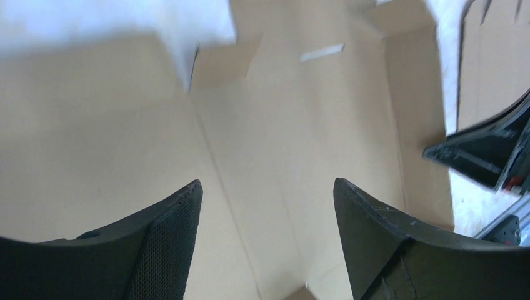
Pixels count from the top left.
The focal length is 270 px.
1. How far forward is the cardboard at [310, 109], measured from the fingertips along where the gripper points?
Ignoring sideways offset, the cardboard at [310, 109] is ahead of the fingertips along the gripper's pointing direction by 14.4 cm.
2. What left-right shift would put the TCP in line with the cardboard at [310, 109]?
With respect to the gripper tips, the lateral displacement of the cardboard at [310, 109] is 4.5 cm to the right.
